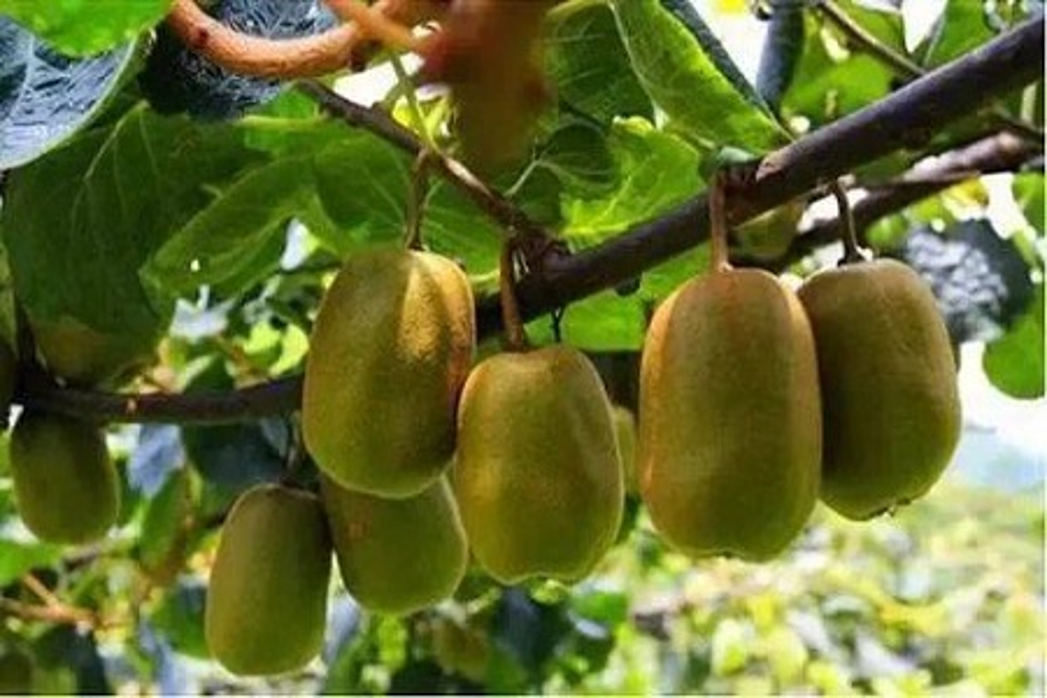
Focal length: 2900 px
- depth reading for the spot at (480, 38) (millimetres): 412
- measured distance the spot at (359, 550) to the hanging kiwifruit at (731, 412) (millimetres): 239
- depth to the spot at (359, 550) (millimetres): 916
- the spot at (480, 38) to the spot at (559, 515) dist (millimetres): 337
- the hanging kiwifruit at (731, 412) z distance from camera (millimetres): 705
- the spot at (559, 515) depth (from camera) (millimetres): 738
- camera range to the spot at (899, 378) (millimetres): 732
